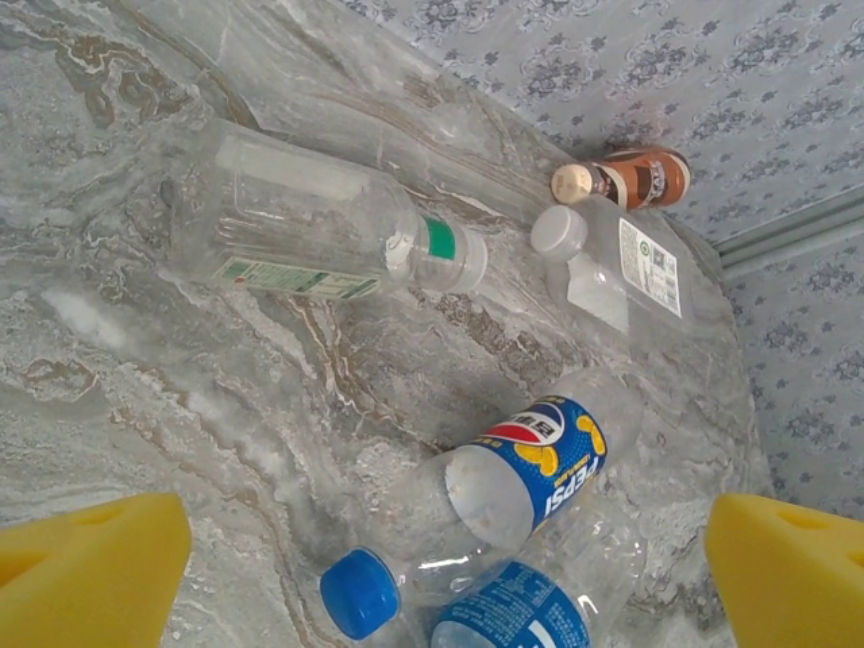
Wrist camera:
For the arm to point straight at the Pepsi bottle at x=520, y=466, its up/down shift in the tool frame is 0.103 meters down.
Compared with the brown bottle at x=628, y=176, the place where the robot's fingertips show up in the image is lower.
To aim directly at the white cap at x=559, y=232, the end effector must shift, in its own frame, down.
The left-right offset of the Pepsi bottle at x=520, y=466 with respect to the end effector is 0.037 meters right.
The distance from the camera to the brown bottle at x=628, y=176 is 0.474 meters.
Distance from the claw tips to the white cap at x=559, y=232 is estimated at 0.323 meters.
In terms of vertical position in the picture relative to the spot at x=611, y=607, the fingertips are further up.
